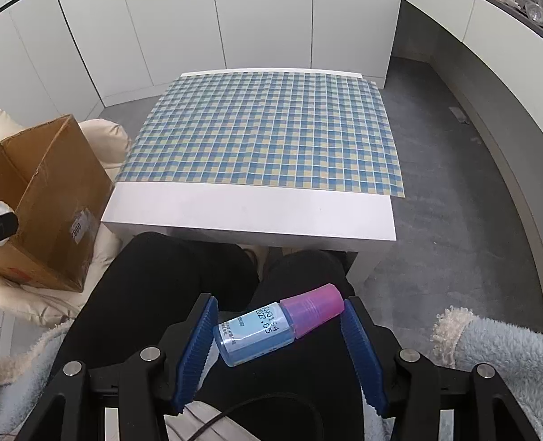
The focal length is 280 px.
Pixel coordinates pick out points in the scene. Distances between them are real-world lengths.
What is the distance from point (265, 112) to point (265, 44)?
916 millimetres

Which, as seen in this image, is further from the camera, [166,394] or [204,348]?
[204,348]

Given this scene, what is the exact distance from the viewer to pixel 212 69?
4.456 ft

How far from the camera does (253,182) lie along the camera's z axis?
49.0 cm

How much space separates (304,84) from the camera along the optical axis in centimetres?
65.8

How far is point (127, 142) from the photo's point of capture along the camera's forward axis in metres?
0.585

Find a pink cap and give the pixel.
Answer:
[316, 309]

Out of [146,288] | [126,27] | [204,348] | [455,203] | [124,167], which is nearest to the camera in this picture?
[204,348]

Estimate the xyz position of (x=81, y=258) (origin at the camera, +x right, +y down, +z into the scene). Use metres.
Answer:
(-0.371, 0.070, 0.442)

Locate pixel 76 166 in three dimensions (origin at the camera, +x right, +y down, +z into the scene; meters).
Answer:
(-0.371, -0.105, 0.423)

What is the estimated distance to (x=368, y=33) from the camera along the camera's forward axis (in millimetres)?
1115

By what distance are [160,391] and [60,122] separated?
577mm

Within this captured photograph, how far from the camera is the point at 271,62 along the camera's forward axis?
132.3cm

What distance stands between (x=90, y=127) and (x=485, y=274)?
4.397 ft

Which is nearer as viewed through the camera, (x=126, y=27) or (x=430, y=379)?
(x=430, y=379)

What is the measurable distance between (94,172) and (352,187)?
0.516 meters

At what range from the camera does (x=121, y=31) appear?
1.073m

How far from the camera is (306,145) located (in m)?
0.531
